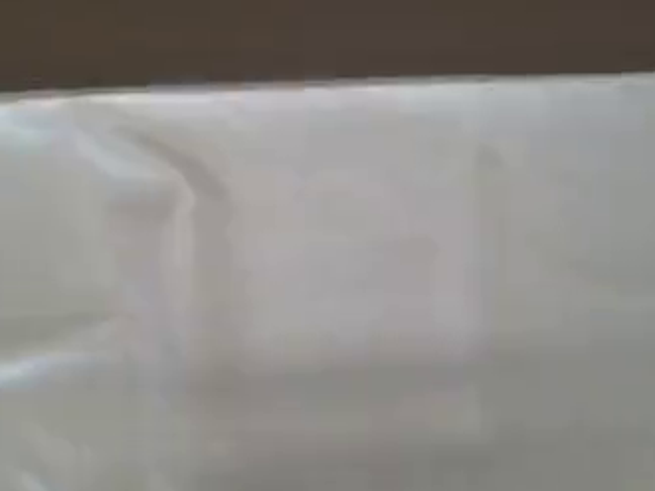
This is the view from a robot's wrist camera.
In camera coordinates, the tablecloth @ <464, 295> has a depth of 561 mm.
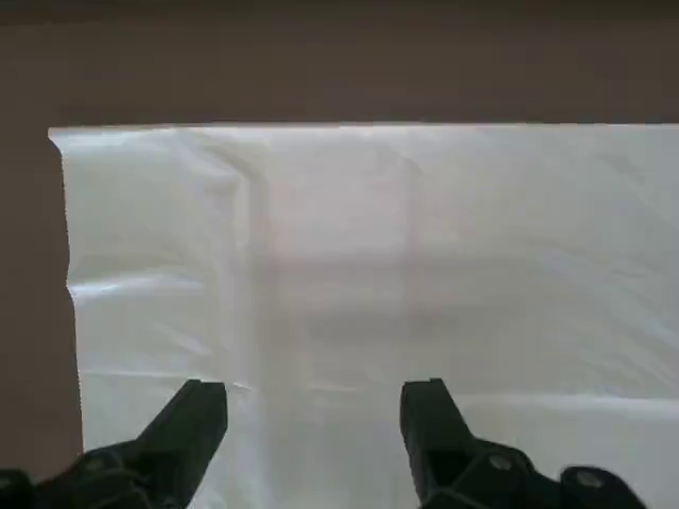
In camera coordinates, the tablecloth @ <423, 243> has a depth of 541 mm.
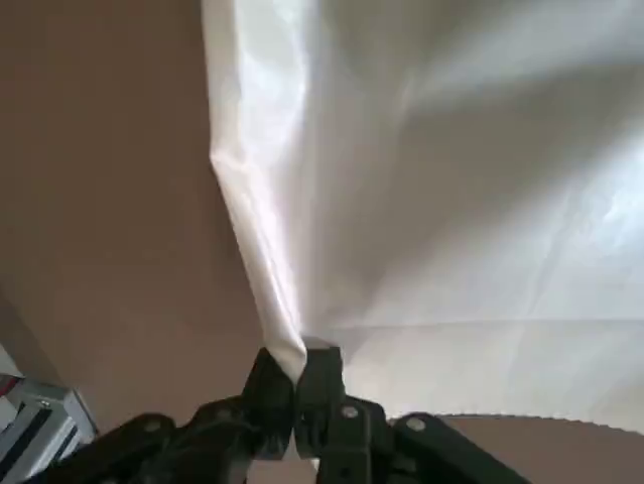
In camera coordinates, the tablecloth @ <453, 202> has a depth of 147 mm.
